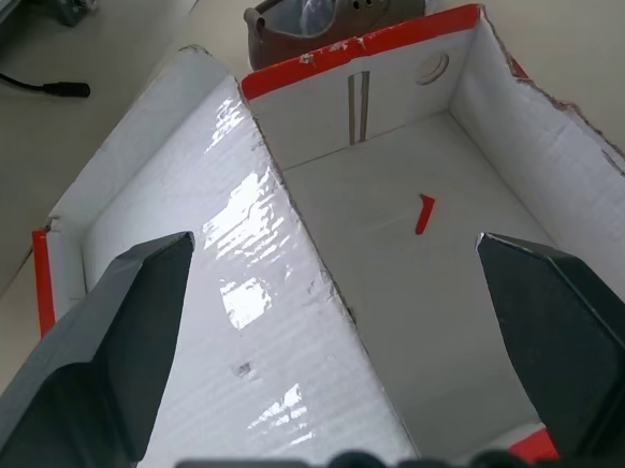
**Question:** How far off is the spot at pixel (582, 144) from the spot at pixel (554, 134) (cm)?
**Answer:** 1.5

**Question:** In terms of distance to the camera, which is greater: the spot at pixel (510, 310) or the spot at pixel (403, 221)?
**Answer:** spot at pixel (403, 221)

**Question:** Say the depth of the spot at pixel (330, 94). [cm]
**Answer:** 23.9

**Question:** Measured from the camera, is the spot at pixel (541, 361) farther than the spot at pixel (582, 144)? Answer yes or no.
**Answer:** no

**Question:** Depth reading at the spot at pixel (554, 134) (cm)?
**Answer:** 21.0

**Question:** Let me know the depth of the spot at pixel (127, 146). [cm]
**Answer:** 21.2

